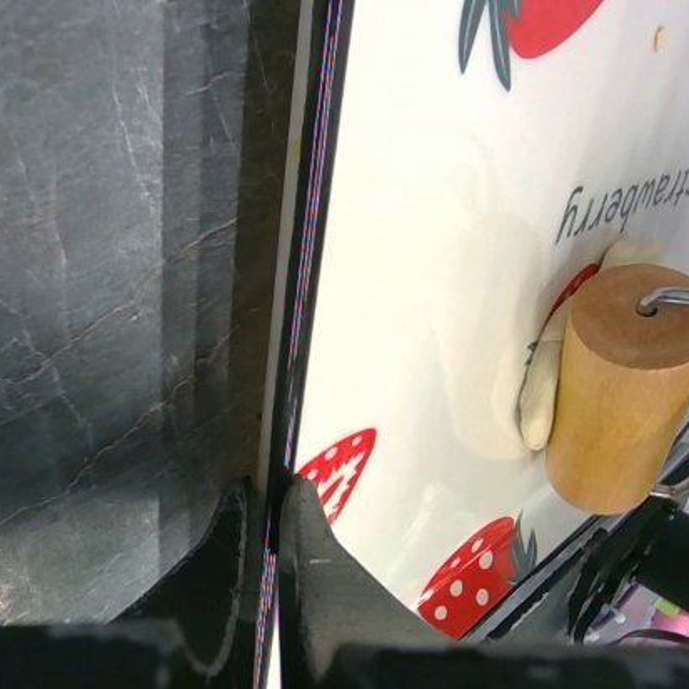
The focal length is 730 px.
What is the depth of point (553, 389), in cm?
23.2
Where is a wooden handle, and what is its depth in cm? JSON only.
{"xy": [634, 357], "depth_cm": 19.9}
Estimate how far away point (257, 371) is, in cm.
14.6
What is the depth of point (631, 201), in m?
0.233
